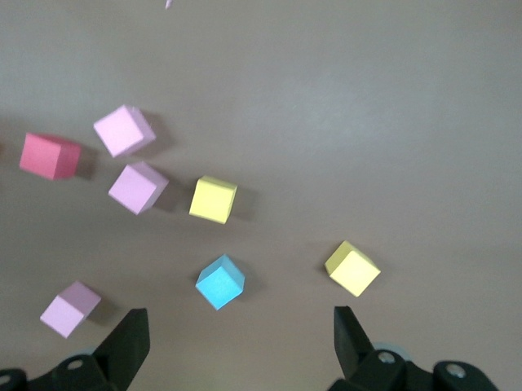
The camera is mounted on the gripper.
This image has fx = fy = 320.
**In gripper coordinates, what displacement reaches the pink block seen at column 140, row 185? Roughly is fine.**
185 mm to the left / 38 mm up / 357 mm forward

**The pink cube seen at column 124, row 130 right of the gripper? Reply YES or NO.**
NO

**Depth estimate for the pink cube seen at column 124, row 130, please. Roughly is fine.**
504 mm

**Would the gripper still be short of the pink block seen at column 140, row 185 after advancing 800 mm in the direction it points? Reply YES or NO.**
NO

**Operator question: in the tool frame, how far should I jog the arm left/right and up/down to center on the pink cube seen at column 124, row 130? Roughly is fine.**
208 mm to the left / 125 mm up

